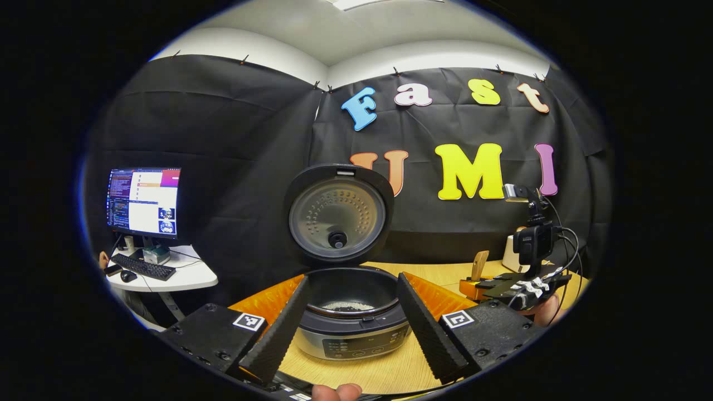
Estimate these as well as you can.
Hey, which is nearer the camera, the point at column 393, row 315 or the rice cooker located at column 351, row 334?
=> The rice cooker located at column 351, row 334
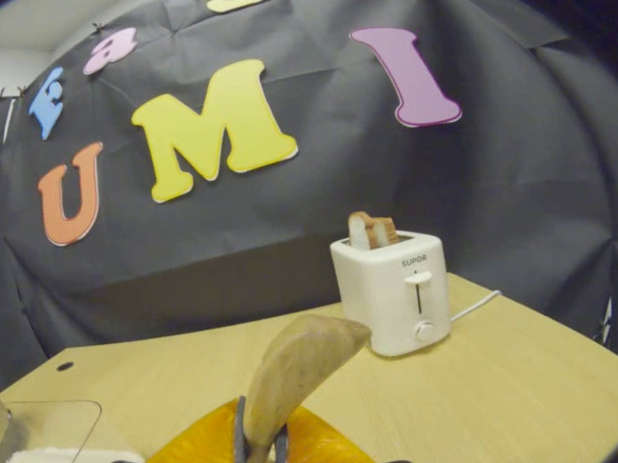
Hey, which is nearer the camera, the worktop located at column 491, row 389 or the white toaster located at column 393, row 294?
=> The worktop
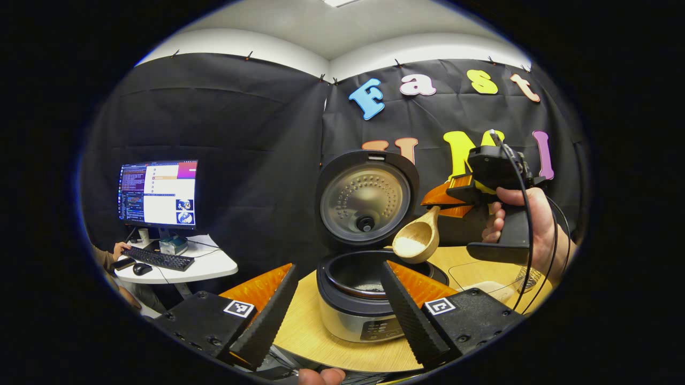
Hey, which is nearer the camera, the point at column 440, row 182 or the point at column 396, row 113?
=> The point at column 440, row 182
